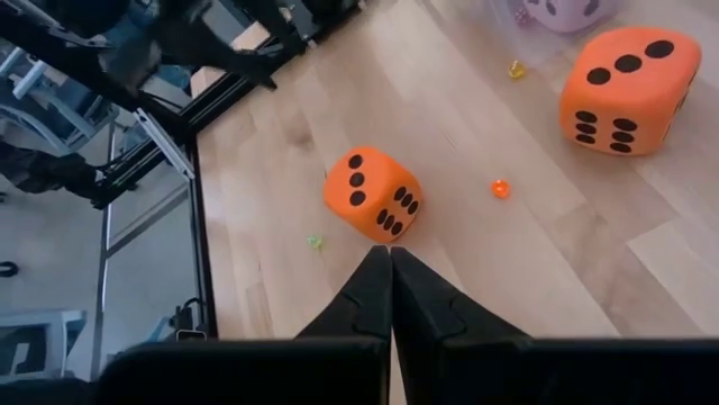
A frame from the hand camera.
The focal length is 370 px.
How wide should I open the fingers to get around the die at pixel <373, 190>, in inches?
4.2
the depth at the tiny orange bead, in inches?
14.8
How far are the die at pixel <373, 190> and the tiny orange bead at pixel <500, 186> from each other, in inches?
5.2
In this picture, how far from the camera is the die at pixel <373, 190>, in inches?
14.0
